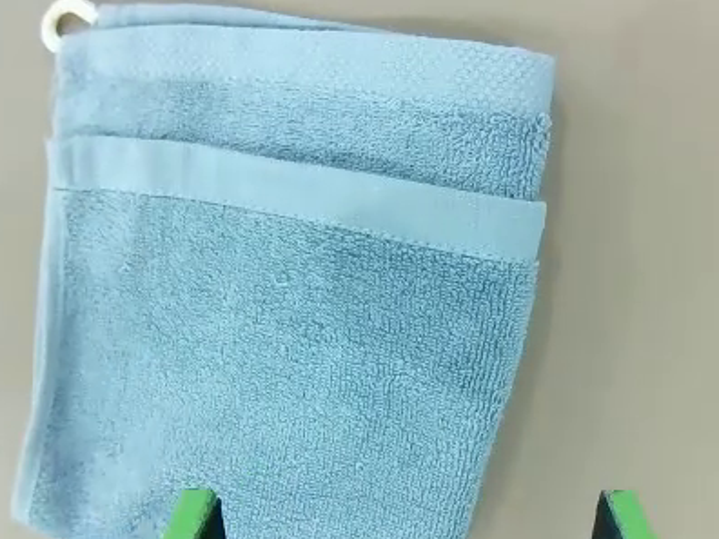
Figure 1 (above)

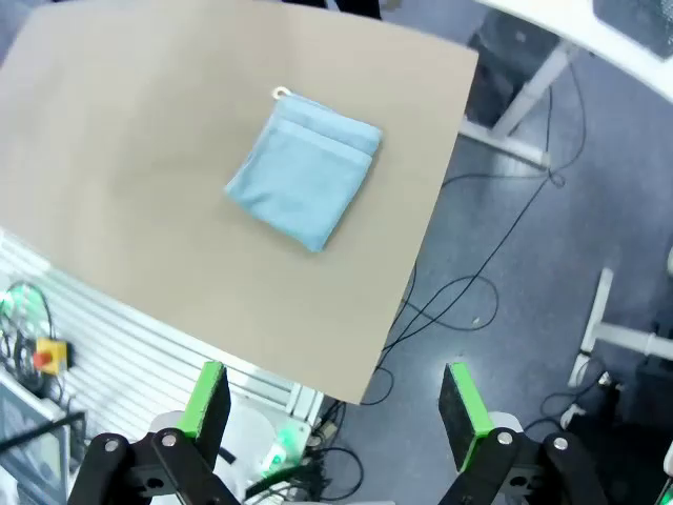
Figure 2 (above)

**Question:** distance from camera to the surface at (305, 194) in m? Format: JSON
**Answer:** {"value_m": 0.535}

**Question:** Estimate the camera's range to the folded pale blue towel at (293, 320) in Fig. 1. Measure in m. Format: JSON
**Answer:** {"value_m": 0.208}

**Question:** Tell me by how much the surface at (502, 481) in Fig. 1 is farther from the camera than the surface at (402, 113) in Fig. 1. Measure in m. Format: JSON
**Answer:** {"value_m": 0.035}

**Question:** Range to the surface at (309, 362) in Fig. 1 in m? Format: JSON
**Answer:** {"value_m": 0.208}

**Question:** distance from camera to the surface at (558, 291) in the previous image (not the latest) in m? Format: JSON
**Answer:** {"value_m": 0.216}

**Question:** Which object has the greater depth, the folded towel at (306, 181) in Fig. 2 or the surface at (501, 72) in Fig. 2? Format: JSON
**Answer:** {"value": "surface at (501, 72) in Fig. 2"}

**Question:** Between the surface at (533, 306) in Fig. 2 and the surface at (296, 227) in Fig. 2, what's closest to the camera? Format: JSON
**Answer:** {"value": "surface at (296, 227) in Fig. 2"}

